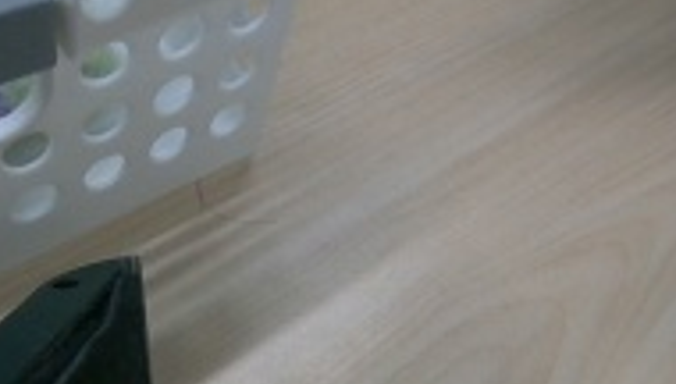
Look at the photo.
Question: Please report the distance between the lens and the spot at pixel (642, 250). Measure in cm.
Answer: 20.8 cm

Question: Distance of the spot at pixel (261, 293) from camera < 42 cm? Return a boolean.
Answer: True

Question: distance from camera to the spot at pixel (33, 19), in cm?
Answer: 9.9 cm

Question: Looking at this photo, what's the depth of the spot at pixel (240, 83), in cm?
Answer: 16.5 cm

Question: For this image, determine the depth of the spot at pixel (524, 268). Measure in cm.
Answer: 19.5 cm

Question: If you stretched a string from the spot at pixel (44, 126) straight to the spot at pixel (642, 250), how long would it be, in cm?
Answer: 15.5 cm

